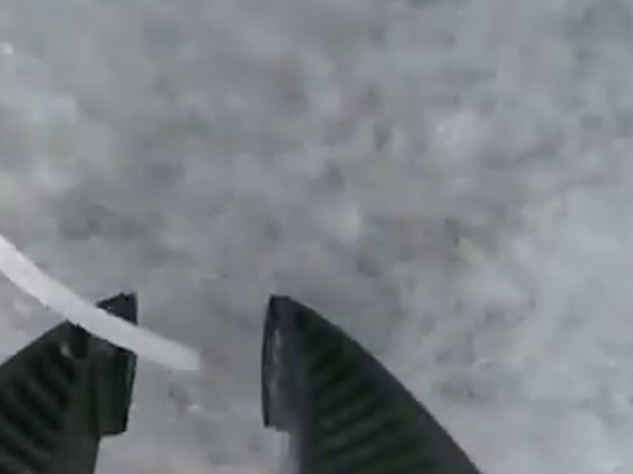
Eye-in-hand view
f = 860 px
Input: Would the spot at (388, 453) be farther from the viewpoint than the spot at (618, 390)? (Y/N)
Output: N
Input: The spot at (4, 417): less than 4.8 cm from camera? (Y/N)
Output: N
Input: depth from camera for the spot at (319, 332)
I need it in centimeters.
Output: 12.6 cm.
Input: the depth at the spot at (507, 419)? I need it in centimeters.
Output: Roughly 17.5 cm.
